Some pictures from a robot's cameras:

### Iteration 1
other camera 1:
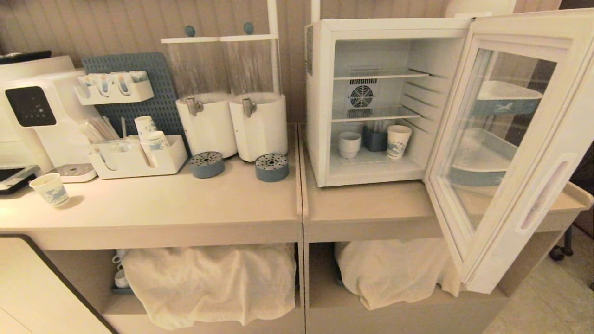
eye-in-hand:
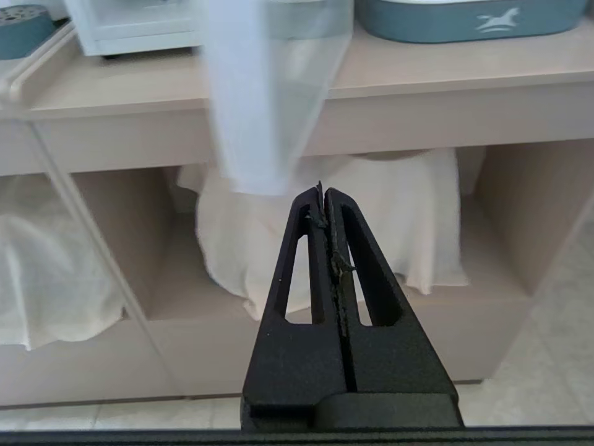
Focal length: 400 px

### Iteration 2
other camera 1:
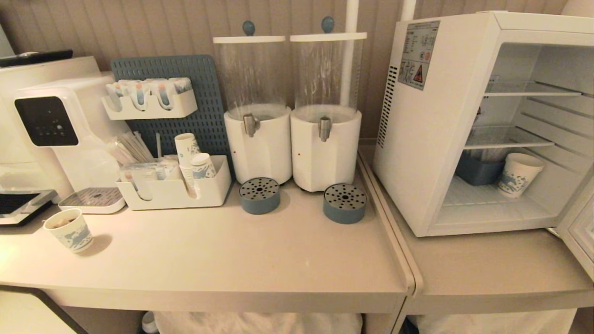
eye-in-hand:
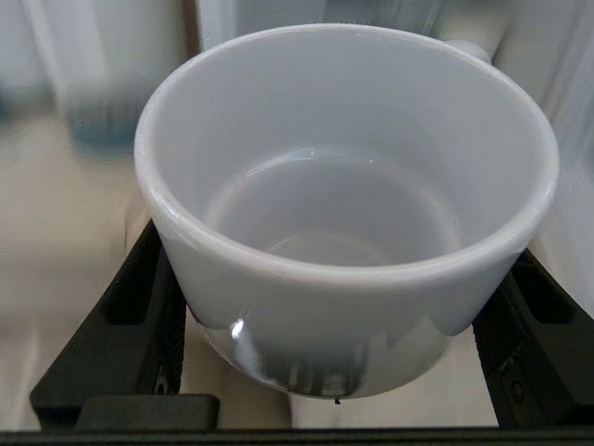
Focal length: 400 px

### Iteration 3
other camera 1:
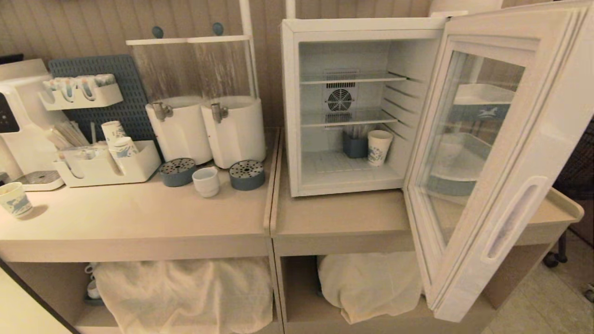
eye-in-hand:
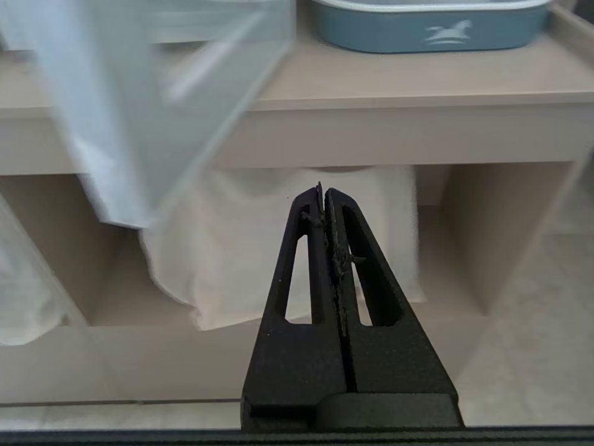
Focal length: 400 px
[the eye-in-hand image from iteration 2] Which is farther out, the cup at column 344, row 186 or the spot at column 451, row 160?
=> The cup at column 344, row 186.
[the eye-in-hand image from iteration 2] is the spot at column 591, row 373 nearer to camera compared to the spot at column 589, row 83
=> Yep.
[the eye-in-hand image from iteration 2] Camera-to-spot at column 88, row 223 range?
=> 15.1 in.
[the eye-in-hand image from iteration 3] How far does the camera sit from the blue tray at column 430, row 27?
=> 20.6 in.
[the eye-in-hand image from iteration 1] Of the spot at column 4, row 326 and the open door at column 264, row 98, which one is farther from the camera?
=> The spot at column 4, row 326.
